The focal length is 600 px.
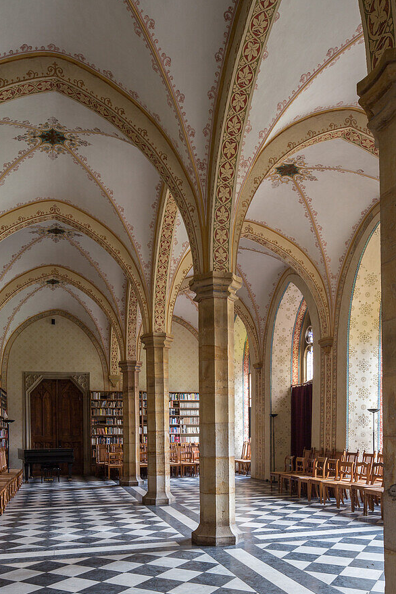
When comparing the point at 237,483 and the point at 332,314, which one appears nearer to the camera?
the point at 332,314

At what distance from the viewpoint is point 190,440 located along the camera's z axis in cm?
2033

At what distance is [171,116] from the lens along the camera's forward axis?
24.4ft

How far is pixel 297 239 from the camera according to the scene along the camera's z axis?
1276 centimetres

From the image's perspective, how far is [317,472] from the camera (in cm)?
1187

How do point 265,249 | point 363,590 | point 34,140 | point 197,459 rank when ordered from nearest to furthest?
point 363,590, point 34,140, point 265,249, point 197,459

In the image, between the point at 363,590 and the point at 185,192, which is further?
the point at 185,192

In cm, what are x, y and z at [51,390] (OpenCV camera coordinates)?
(-506, 323, 2050)

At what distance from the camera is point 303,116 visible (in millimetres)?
8324

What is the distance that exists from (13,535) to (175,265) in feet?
17.9

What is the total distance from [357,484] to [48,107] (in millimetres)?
7503

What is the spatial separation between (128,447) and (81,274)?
200 inches

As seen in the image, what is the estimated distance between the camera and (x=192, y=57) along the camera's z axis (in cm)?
670

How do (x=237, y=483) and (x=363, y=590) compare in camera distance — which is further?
(x=237, y=483)

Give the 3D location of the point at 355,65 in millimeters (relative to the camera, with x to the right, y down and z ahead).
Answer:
(1943, -2867, 7433)

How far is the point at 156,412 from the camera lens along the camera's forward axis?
11242 millimetres

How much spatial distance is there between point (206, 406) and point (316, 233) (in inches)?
235

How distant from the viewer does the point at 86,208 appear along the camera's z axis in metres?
11.9

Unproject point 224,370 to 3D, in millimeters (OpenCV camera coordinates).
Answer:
(326, 924, 7498)

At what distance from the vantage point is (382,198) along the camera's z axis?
3.46 meters

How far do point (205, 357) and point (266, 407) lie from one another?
30.4 feet

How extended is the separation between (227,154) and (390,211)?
417 cm

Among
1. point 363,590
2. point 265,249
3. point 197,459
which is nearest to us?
point 363,590
